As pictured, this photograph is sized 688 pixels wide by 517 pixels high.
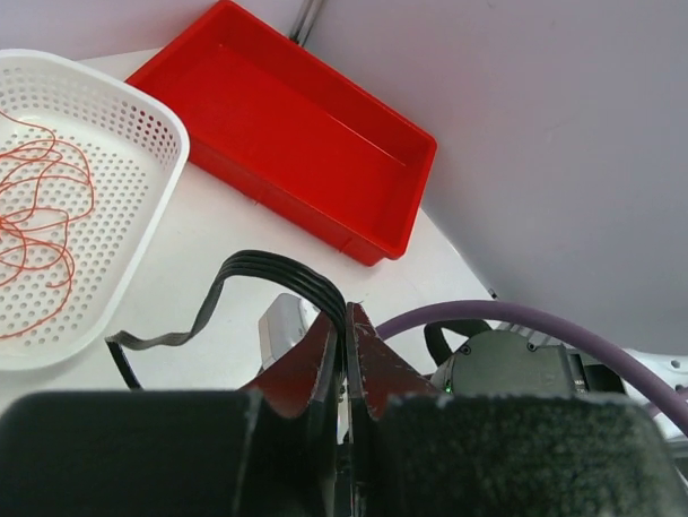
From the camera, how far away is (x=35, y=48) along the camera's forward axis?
58.8 cm

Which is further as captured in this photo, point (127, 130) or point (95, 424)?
point (127, 130)

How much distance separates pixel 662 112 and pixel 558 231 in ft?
0.75

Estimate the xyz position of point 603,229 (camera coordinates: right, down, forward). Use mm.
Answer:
(410, -46, 691)

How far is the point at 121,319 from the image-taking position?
19.97 inches

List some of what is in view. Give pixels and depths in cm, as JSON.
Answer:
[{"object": "ribbon", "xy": [279, 272], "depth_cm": 13.2}]

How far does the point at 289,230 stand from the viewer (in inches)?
26.22

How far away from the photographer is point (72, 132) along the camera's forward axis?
577 millimetres

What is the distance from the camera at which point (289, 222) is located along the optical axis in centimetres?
67.1

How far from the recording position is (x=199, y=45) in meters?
0.70

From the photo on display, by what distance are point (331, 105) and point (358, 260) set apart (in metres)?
0.30

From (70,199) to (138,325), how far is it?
0.18 metres

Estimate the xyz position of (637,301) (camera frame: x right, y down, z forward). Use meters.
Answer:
(0.472, 0.069, 0.702)

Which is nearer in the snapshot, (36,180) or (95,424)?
(95,424)

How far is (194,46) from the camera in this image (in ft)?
2.26

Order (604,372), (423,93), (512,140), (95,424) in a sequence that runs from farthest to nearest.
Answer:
(423,93)
(512,140)
(604,372)
(95,424)

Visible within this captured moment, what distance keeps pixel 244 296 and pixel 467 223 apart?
1.550 ft

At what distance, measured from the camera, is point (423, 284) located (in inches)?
29.06
